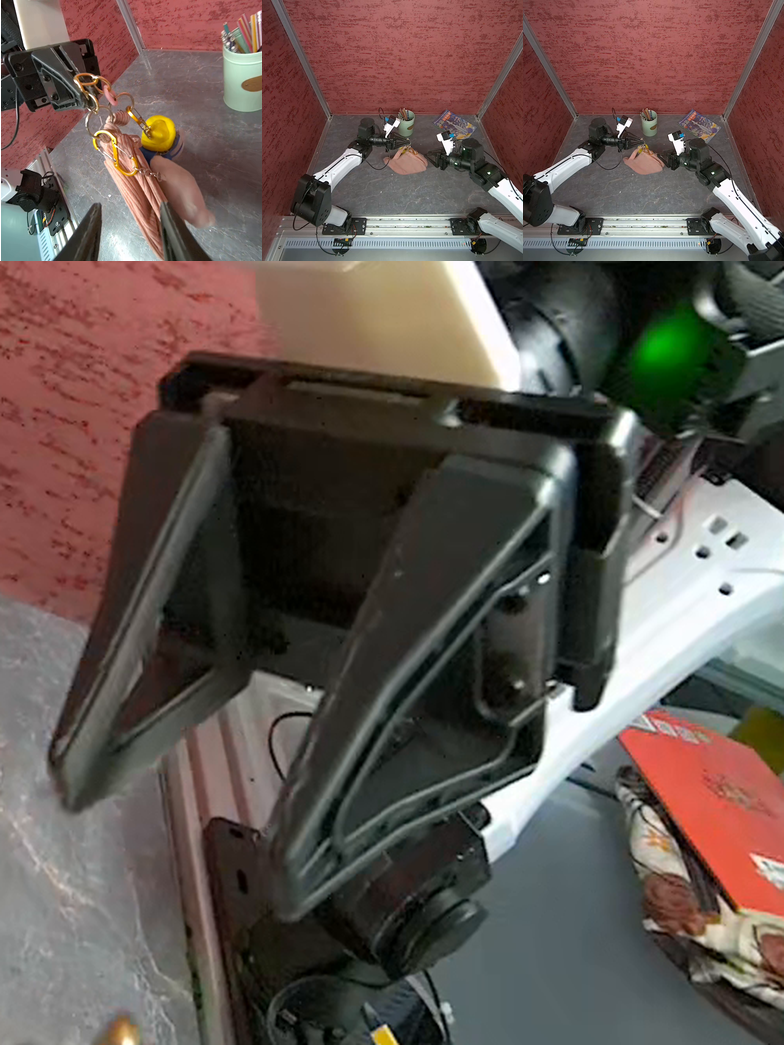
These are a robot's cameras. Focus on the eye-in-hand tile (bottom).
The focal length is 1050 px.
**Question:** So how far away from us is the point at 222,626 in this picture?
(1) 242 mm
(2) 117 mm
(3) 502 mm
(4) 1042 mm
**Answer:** 1

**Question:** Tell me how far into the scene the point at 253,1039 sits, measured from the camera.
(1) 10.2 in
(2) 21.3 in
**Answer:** 2

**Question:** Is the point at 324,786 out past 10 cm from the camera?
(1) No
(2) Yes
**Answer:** 2

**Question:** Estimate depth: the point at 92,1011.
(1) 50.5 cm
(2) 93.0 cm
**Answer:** 1

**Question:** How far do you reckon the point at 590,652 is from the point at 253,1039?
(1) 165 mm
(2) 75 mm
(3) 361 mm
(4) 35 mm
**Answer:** 3

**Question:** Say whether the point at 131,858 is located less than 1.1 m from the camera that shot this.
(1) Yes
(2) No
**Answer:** 1

